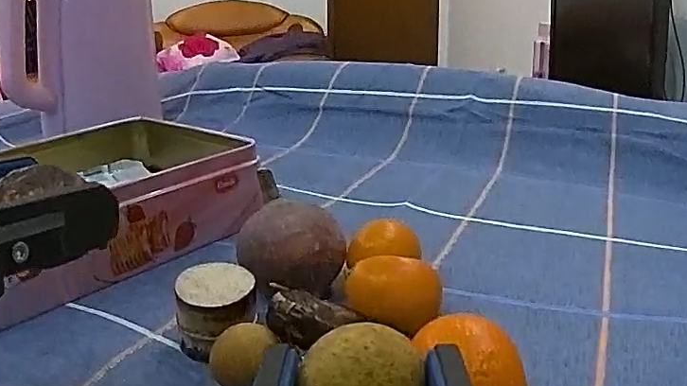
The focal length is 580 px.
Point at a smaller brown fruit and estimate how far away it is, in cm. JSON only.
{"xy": [241, 357], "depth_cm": 19.6}
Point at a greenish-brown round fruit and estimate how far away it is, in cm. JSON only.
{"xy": [361, 385], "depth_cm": 10.9}
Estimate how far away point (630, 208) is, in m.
0.37
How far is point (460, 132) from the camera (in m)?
0.48
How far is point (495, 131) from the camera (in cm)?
47.7
